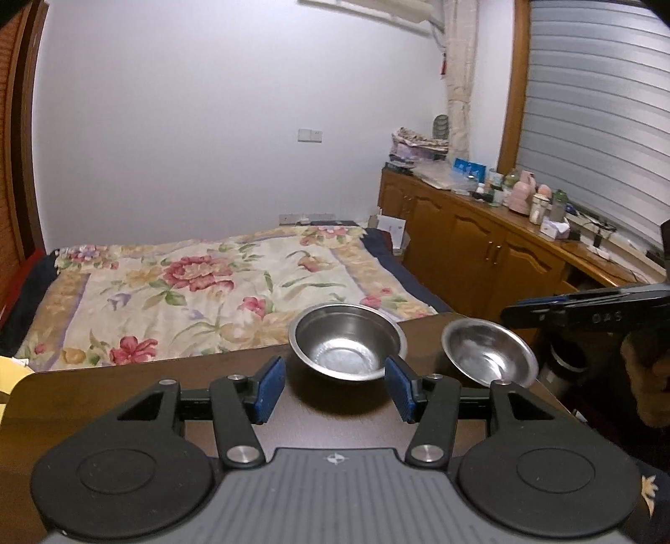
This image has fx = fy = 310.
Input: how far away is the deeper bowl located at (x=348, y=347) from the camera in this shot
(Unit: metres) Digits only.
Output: 0.381
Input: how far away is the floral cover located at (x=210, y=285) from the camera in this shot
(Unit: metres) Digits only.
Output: 0.960
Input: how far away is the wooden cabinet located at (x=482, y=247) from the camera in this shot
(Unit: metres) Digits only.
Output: 1.445
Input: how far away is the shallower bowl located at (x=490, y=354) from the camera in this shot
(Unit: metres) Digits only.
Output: 0.391
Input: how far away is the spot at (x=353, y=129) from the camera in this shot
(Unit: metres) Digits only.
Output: 1.965
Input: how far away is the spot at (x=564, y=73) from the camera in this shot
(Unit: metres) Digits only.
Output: 1.096
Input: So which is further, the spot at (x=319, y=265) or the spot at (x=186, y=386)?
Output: spot at (x=319, y=265)
